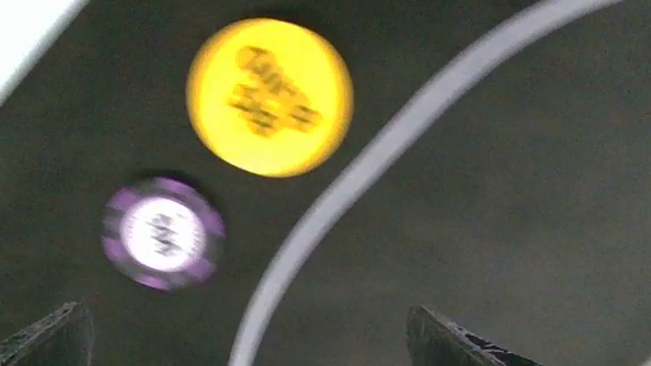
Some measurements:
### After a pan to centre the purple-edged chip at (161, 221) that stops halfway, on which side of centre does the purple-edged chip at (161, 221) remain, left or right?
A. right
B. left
B

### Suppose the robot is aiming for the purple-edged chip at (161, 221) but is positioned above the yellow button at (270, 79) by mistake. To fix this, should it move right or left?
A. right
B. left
B

